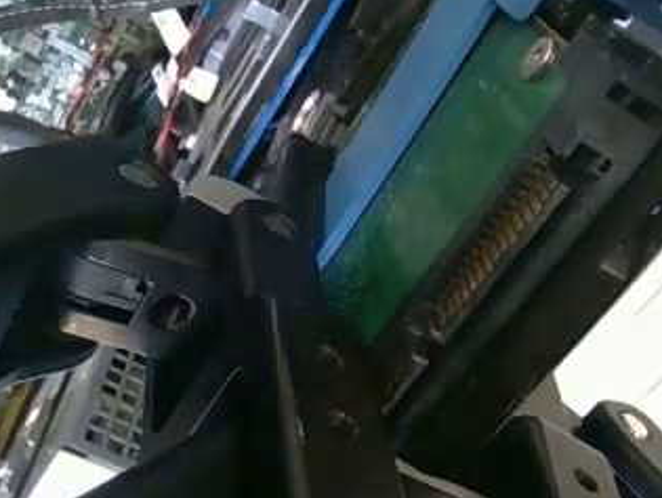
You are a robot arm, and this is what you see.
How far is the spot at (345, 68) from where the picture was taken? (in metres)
Around 0.169 m.
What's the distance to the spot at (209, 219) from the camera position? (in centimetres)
Around 11.7 cm.
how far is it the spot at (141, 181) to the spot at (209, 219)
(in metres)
Around 0.012 m.
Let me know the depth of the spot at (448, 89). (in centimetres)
Around 12.2 cm.
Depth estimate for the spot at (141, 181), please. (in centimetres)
Around 11.0 cm.
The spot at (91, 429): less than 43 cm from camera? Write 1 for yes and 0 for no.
1
